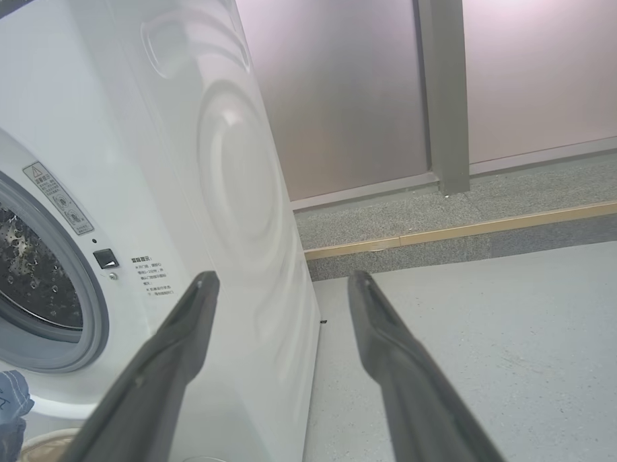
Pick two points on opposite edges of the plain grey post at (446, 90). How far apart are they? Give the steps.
Physical size ≈ 11.6 cm
Edges: (426, 92), (465, 90)
Size in pixels = √((465 − 426)² + (92 − 90)²) = 39 px
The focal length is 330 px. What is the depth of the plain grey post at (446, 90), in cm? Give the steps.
Distance from the camera = focal length × physical size / size in pixels = 330 × 11.6 / 39 = 98.2 cm
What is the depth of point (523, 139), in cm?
111.2
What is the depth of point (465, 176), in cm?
109.1
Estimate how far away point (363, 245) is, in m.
1.005
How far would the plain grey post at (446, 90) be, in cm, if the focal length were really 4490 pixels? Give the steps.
Distance from the camera = focal length × physical size / size in pixels = 4490 × 11.6 / 39 = 1335.5 cm
